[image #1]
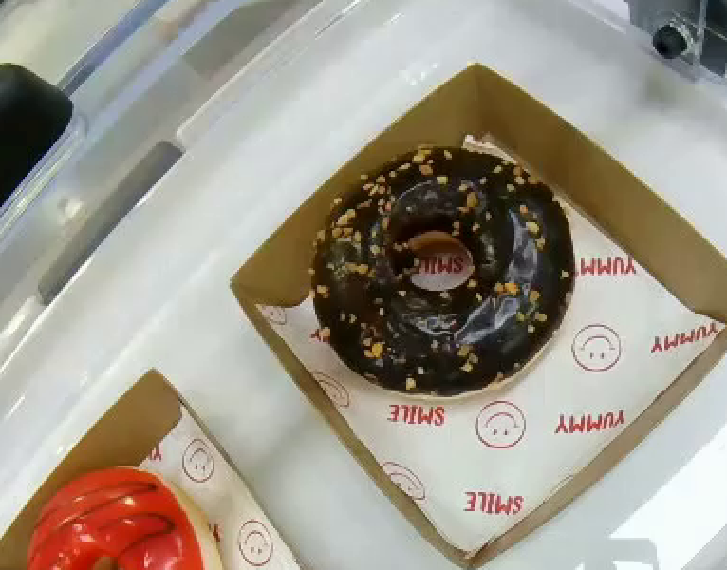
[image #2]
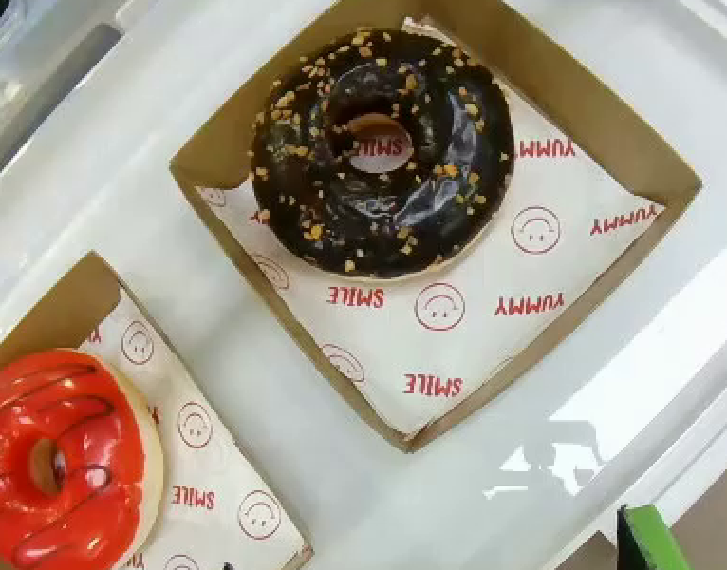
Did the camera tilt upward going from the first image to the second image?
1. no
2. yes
1
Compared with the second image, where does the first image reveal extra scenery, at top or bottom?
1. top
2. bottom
1
